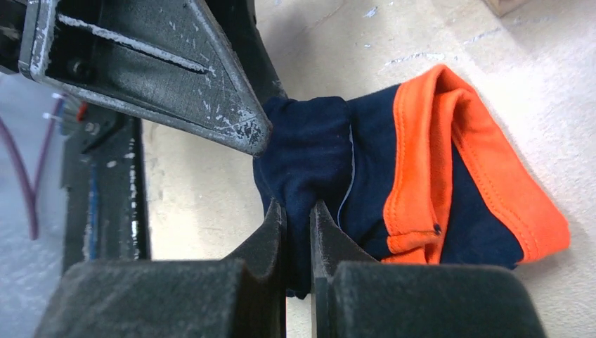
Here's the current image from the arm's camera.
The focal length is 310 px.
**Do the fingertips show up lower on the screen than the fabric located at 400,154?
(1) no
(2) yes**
(2)

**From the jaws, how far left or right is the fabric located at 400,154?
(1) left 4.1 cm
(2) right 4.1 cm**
(2)

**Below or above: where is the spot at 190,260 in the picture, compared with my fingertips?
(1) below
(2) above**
(1)

